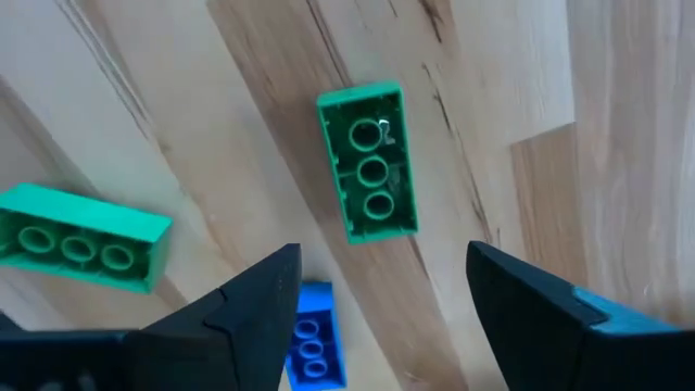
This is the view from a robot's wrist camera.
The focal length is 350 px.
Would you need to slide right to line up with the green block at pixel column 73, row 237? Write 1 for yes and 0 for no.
0
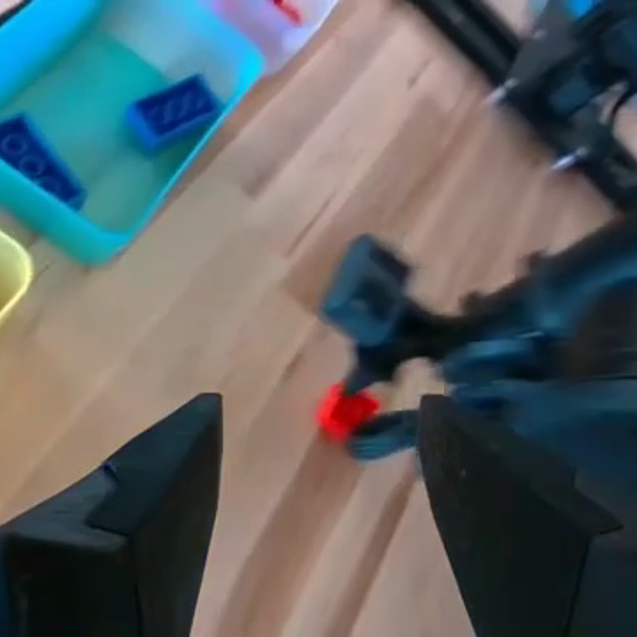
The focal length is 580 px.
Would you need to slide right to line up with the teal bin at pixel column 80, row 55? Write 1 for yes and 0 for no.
0
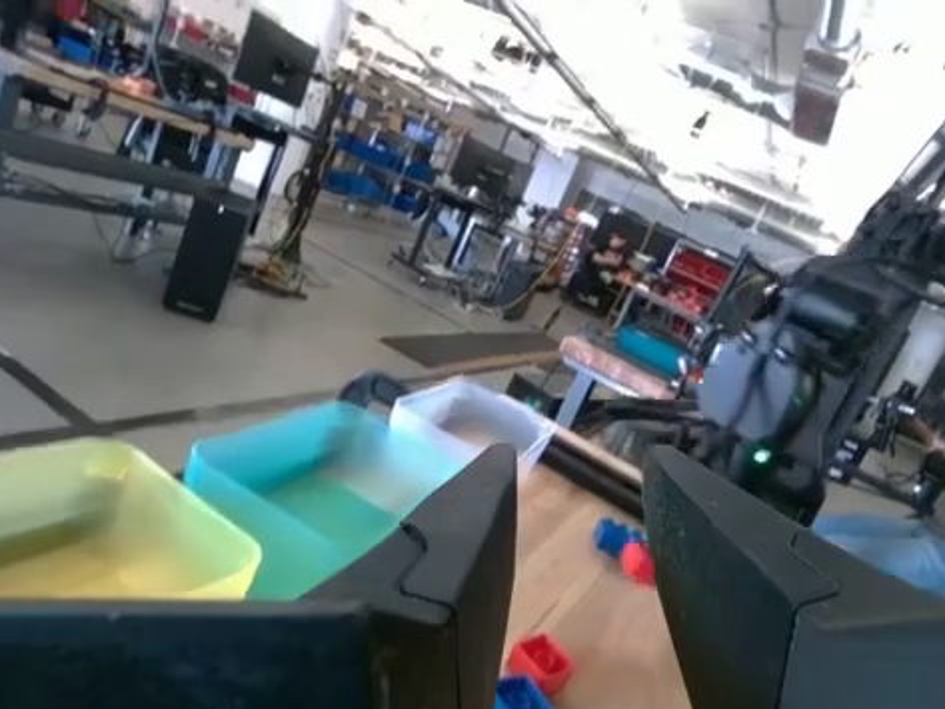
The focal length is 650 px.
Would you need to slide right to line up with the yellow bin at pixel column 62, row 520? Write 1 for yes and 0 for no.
0
